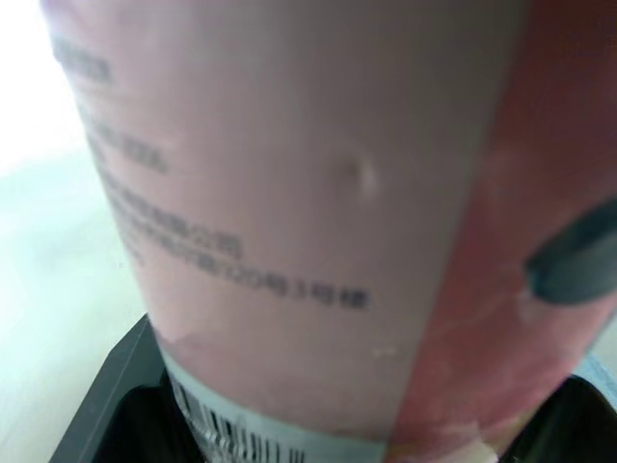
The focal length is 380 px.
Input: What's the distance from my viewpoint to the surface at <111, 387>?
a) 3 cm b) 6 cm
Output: b
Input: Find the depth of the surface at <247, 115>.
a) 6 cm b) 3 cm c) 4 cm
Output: c
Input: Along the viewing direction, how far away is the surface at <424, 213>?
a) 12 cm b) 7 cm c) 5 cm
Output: c
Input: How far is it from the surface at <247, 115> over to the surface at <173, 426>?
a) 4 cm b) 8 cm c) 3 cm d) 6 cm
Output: d
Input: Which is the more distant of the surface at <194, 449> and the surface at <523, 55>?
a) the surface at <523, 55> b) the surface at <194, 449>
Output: b
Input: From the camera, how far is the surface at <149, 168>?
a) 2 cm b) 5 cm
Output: b
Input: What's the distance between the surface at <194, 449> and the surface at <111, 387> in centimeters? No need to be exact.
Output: 2 cm
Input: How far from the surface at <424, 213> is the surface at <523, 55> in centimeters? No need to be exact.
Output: 2 cm
